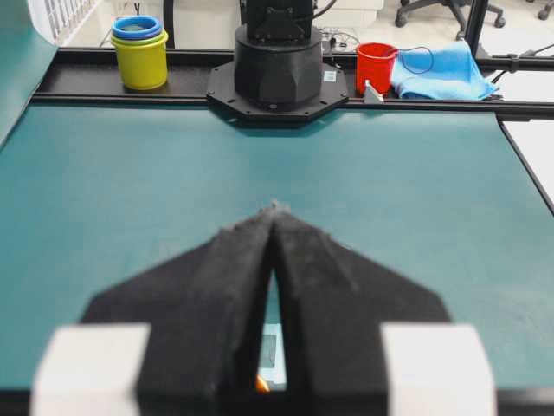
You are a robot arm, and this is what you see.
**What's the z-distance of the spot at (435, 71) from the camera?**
Its depth is about 1.017 meters.

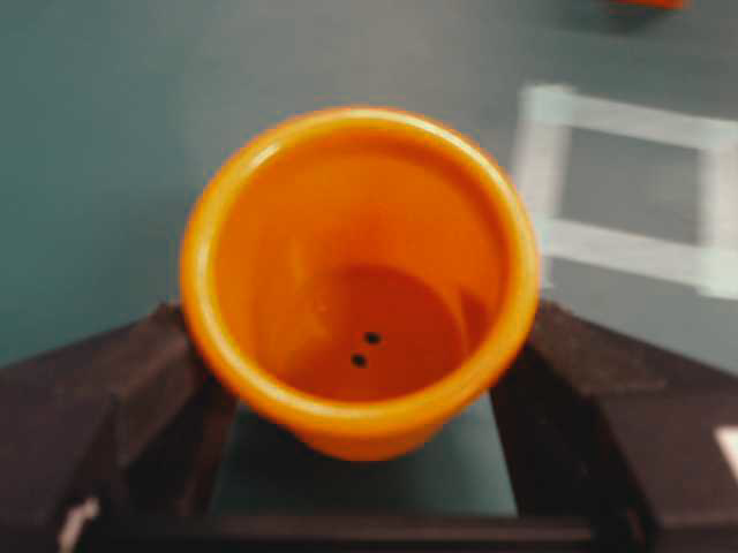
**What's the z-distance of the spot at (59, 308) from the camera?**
Its depth is about 0.168 meters.

